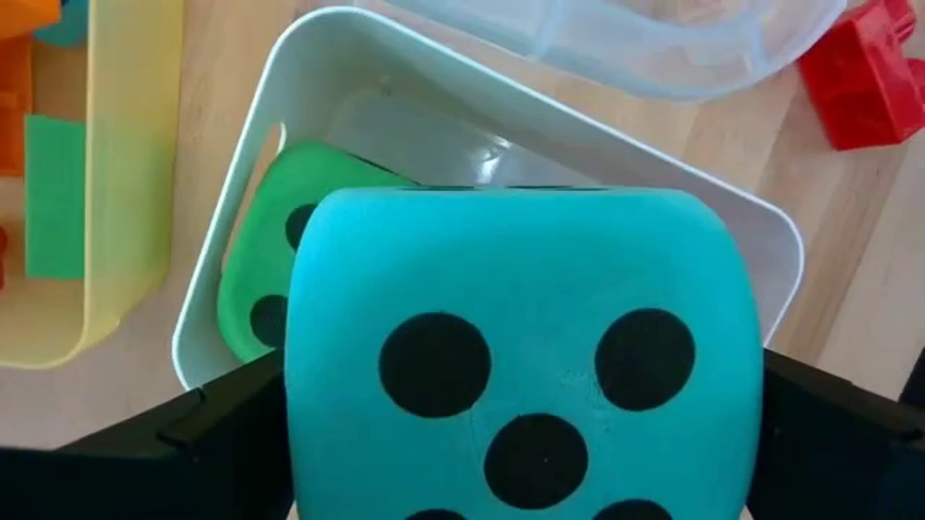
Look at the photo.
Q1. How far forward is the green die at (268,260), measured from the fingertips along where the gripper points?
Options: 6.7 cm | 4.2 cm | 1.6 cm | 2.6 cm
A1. 4.2 cm

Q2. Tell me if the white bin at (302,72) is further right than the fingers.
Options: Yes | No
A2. No

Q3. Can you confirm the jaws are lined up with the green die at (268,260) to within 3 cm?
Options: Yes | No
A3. No

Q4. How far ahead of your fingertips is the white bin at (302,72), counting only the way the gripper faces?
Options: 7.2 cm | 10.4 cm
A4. 7.2 cm

